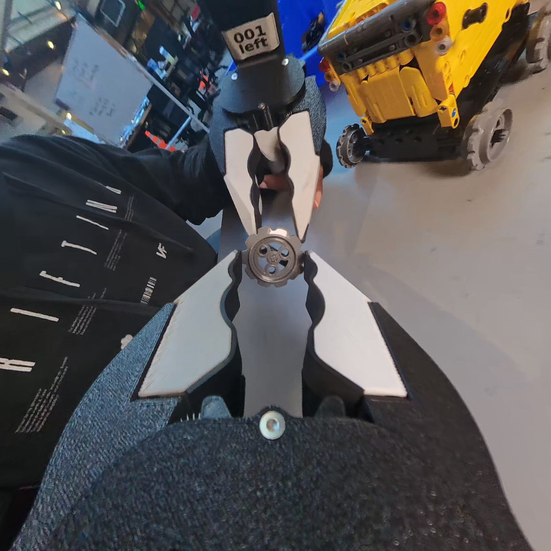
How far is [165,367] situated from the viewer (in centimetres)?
6.8

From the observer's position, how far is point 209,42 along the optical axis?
442.4 centimetres

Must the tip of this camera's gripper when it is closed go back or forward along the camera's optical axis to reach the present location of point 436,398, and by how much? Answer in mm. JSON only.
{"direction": "back", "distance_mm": 92}

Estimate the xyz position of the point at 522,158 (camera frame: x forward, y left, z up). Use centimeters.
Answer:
(15.3, -16.3, 7.8)

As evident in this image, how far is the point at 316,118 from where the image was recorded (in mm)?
177

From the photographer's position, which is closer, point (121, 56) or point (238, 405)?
point (238, 405)

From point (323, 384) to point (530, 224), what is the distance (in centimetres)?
16.4

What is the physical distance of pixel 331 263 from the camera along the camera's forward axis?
225mm

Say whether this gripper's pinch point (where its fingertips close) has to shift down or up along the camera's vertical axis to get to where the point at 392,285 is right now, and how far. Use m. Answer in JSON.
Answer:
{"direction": "down", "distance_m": 0.022}

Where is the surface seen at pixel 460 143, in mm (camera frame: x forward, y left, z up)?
(165, -132, 94)

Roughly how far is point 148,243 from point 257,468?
1.095ft

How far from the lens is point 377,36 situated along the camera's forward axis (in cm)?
14.2

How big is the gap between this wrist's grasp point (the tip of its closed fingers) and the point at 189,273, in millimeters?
227

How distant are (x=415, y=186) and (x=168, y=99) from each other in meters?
3.831

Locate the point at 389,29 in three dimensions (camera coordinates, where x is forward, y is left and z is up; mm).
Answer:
(135, -66, 144)

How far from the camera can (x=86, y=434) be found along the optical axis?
53 mm

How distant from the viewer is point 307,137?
0.576 ft

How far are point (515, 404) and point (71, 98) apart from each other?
11.663ft

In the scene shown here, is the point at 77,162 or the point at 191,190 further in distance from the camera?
the point at 191,190

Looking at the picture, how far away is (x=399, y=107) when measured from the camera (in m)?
0.175

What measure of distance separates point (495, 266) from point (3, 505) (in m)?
0.405

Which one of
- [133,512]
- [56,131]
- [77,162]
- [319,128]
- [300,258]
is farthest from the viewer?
[56,131]

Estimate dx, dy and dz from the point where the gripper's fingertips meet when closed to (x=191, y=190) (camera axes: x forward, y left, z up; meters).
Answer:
(0.258, 0.149, 0.136)

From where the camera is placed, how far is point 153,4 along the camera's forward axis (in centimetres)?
420.9

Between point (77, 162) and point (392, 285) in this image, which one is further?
point (77, 162)

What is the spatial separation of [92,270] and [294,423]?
301mm

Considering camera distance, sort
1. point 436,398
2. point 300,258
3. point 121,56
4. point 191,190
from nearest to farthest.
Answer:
point 436,398
point 300,258
point 191,190
point 121,56
